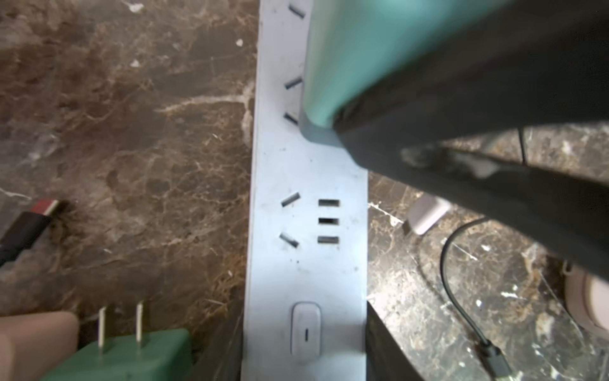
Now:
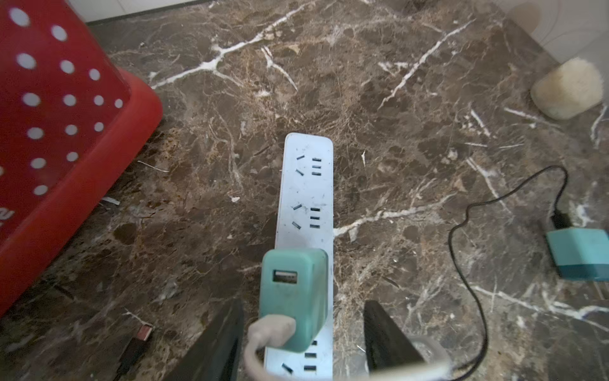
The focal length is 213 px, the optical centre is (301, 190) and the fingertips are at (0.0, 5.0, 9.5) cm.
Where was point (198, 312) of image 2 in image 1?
[100, 173]
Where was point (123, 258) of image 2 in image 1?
out of view
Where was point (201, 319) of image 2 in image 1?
[107, 181]
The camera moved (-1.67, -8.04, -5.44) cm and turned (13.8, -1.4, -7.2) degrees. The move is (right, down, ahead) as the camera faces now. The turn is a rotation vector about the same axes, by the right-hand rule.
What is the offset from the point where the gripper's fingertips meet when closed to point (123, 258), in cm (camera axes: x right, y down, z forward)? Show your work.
Same point in image 1: out of view, so can't triangulate
Depth by eye ≈ 16.4 cm
Right of the camera ≈ -13.7 cm
Down from the camera ≈ 4.9 cm
From the fingertips = (right, down, depth) − fingertips = (-13.7, 4.9, 16.4) − (0.0, 5.0, 9.5) = (-13.7, -0.1, 6.9) cm
Would closing now pinch that exact spot? no
